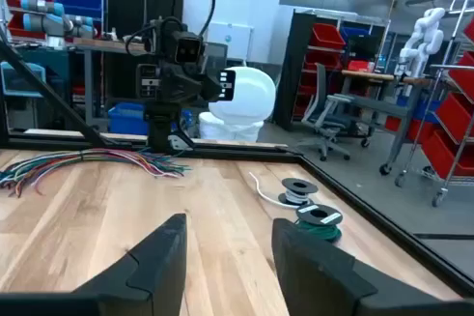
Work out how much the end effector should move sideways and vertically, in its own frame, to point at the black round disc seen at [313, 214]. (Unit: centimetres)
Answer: It's 15.7 centimetres to the right and 16.7 centimetres down in the gripper's frame.
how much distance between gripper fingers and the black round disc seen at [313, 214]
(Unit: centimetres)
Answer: I'd put it at 40.3 centimetres.
